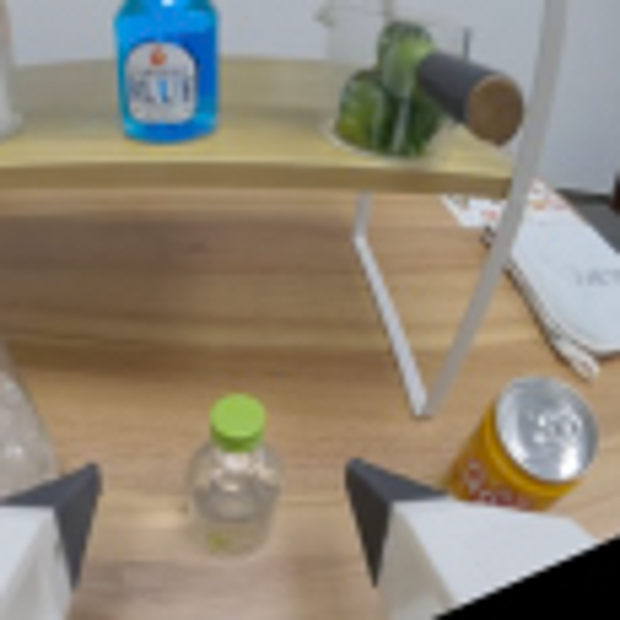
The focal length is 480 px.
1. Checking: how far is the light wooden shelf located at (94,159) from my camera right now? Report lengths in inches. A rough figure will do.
6
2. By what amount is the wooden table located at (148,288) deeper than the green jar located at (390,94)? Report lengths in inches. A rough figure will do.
7
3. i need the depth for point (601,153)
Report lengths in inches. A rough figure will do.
91
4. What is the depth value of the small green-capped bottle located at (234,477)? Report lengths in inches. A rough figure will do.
6
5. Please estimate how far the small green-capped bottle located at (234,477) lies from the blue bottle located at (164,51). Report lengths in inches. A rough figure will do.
6
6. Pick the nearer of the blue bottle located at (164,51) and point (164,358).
blue bottle located at (164,51)
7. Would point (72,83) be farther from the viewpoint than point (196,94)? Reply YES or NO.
YES
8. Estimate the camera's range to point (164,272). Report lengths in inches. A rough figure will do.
14
